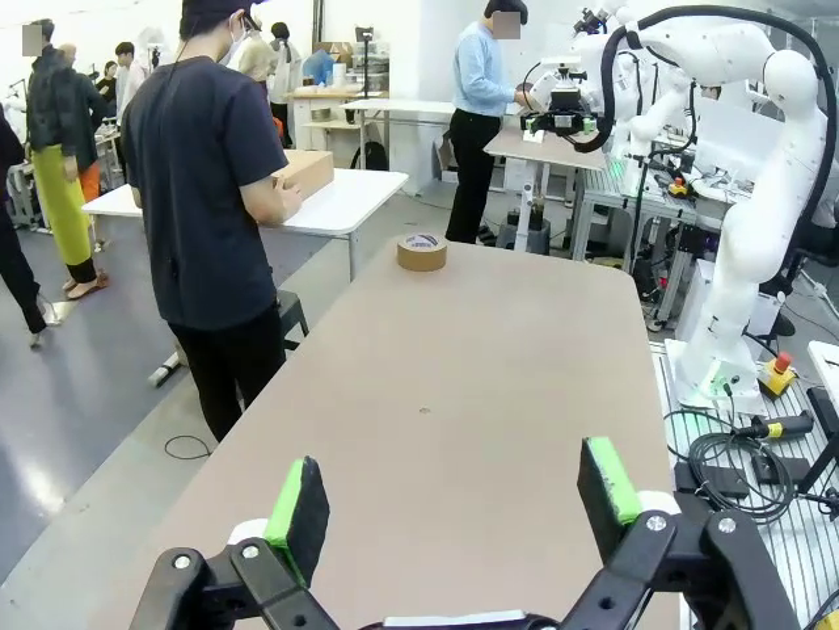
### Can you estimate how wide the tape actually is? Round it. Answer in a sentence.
Side to side, the width of the tape is about 10 centimetres.

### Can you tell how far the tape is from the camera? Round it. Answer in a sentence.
The tape is at a depth of 99 centimetres.

